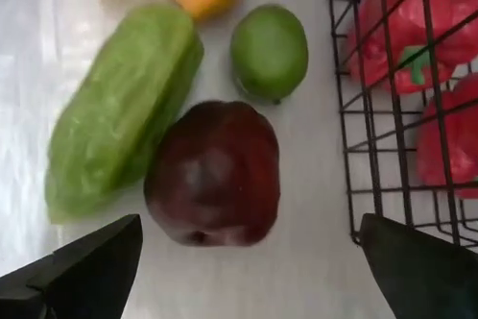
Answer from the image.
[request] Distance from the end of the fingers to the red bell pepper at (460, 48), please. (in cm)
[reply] Approximately 16.4 cm.
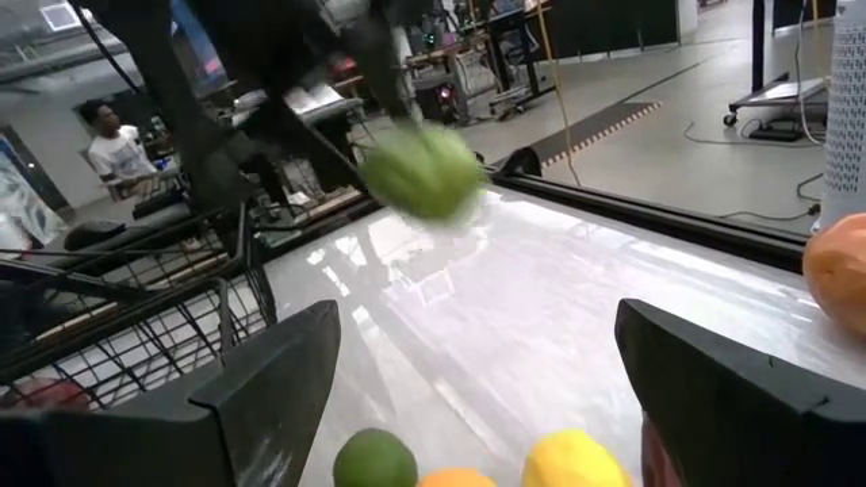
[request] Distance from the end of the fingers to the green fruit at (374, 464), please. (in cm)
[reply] Approximately 16.6 cm.
